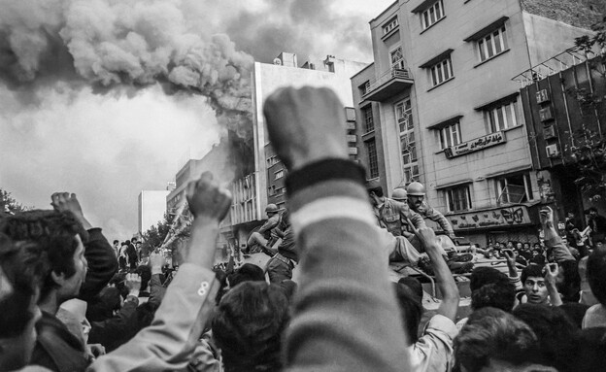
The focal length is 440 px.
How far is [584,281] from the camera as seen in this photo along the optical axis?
3.83 metres

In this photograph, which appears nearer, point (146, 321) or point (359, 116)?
point (146, 321)

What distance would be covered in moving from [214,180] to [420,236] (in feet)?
4.87

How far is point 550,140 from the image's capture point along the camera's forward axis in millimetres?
17203

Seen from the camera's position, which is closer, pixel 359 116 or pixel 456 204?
pixel 456 204

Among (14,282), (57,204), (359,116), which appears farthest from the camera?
(359,116)

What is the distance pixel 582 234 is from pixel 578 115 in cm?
912

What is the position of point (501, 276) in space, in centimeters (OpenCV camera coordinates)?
(129, 59, 284)

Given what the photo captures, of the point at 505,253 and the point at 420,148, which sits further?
the point at 420,148

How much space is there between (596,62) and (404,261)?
39.8 feet

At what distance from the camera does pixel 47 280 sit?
1525 millimetres

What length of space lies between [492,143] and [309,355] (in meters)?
21.0

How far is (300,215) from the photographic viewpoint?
24.2 inches

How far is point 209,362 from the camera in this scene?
2.11m

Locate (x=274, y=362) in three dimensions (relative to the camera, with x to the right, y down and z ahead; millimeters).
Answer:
(-110, 676, 1673)

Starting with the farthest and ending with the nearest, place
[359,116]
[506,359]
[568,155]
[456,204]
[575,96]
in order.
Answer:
[359,116], [456,204], [568,155], [575,96], [506,359]

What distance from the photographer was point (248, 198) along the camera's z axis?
142ft

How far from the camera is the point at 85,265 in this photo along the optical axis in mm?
1745

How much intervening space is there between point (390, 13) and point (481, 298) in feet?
91.2

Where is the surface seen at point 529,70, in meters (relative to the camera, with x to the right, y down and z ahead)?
(9.54, -4.86, 18.42)

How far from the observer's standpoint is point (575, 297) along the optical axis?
12.9ft

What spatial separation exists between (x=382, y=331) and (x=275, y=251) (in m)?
6.80

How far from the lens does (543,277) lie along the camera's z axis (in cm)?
347
